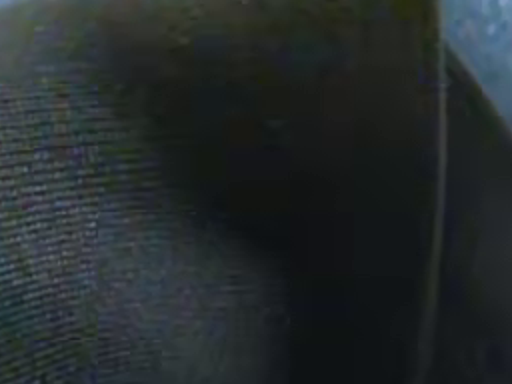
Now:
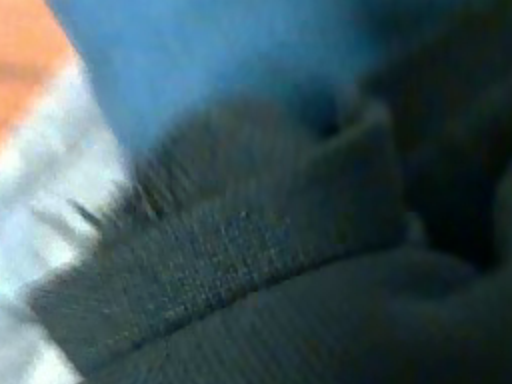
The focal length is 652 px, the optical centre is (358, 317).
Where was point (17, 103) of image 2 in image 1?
out of view
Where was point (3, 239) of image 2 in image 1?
out of view
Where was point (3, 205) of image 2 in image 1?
out of view
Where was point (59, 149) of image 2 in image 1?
out of view
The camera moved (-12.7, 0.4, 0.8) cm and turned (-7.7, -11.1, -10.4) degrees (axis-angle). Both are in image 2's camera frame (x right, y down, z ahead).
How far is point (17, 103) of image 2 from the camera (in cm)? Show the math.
Match in image 1: out of view, so can't triangulate
Estimated depth ≈ 22.0 cm
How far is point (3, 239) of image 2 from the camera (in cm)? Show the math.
Match in image 1: out of view, so can't triangulate
Estimated depth ≈ 17.7 cm
